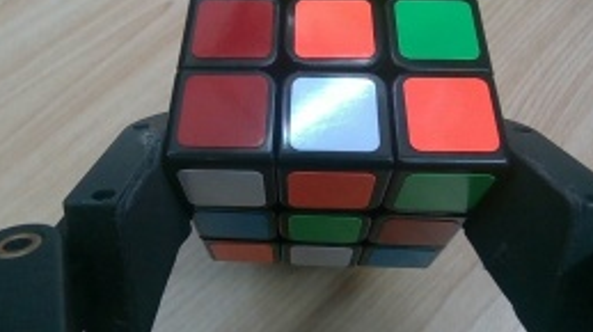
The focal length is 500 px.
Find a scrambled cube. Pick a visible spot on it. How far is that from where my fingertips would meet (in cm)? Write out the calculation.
Where the fingertips would meet: at (321, 166), depth ≈ 11.4 cm
Scrambled cube: at (335, 149), depth ≈ 8.0 cm
Forward = object depth - fingertip depth = 8.0 - 11.4 = -3.4 cm
Right of the fingertips ≈ -0.1 cm
Down from the fingertips ≈ -0.5 cm
Distance = √(forward² + right² + down²) = √((-3.4)² + (-0.1)² + (-0.5)²) = 3.4 cm
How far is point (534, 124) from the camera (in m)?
0.171
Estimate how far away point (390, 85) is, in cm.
8.5
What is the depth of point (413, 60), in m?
0.087
